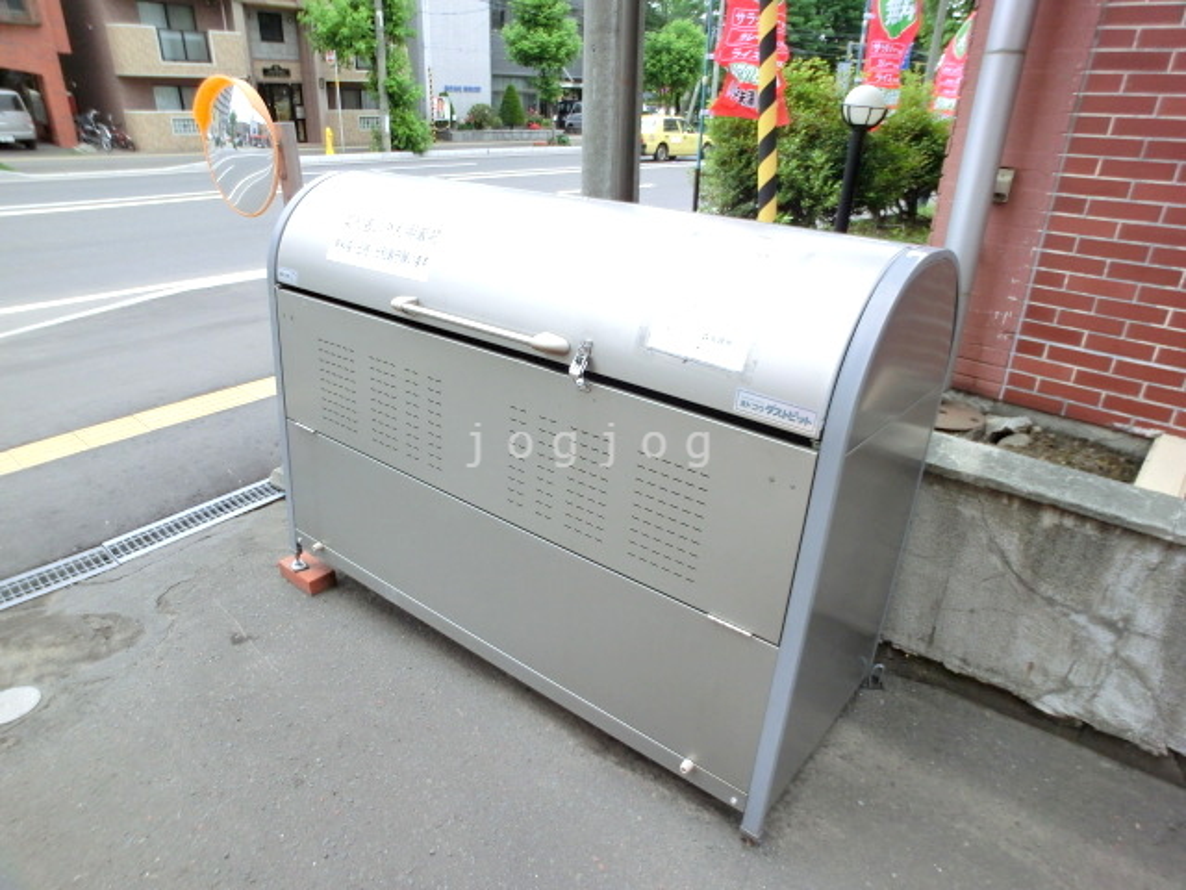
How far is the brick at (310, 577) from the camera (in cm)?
278.9
